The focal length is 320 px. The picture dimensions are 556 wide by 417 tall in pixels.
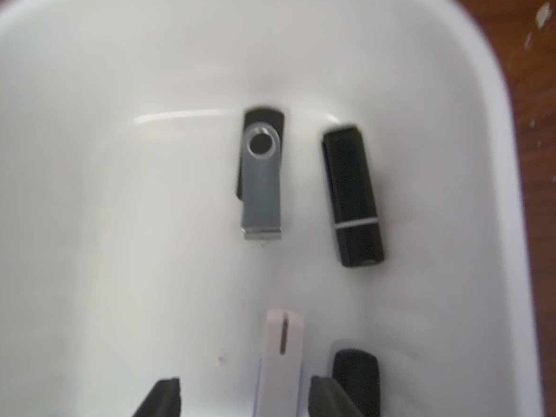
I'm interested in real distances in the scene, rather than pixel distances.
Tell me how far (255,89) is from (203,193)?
0.168 feet

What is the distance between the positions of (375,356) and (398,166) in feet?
0.241

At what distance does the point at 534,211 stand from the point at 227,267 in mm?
138

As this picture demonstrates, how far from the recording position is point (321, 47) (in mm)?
126

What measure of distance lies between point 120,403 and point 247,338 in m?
0.064

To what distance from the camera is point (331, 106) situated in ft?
0.501

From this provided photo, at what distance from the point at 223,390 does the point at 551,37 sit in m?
0.218

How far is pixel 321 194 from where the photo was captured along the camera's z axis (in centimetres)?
15.3

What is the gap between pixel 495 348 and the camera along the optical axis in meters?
0.091

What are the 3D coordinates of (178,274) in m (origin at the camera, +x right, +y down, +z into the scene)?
(-0.047, 0.029, 0.144)

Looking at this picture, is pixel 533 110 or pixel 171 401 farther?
pixel 533 110

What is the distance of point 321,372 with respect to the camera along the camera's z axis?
13.9 centimetres

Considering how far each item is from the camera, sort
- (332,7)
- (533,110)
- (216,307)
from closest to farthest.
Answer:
(332,7)
(216,307)
(533,110)

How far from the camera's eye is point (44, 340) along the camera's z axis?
0.392ft

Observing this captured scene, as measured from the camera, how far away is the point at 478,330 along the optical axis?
0.316ft

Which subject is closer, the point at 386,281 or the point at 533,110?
the point at 386,281

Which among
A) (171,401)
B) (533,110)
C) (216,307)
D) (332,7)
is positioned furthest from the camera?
(533,110)

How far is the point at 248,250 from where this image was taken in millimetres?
147

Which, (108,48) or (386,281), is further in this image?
(386,281)

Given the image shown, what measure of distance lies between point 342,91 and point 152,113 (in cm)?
9.0

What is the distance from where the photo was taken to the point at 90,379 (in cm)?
13.2

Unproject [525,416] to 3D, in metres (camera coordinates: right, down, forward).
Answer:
(0.057, 0.046, 0.083)

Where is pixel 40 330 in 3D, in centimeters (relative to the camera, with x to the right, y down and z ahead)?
(-9.9, 4.8, 11.8)
